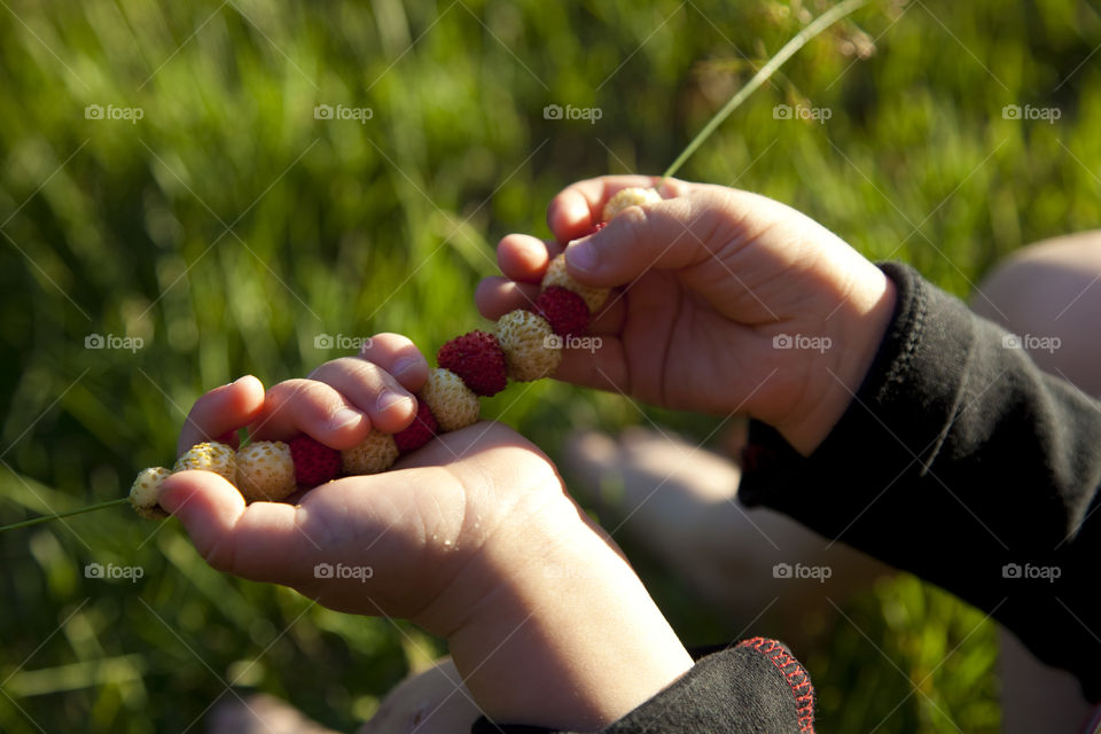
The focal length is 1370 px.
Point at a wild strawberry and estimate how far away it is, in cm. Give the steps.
Location: (475, 361)
Opposite edges: (447, 342), (507, 383)
Size in the image = √((507 - 447)² + (383 - 342)²) = 73 px
True size ≈ 1.5 cm
Distance from the camera = focal length · true size / size in the image = 1370 · 1.5 / 73 = 28.2 cm
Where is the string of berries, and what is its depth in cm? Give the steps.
Location: (437, 399)
Opposite edges: (153, 518), (657, 197)
Size in the image = √((657 - 153)² + (518 - 197)²) = 598 px
True size ≈ 12.2 cm
Distance from the camera = focal length · true size / size in the image = 1370 · 12.2 / 598 = 27.9 cm
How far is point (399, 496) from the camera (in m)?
0.257
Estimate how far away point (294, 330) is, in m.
0.385
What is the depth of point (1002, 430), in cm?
29.5
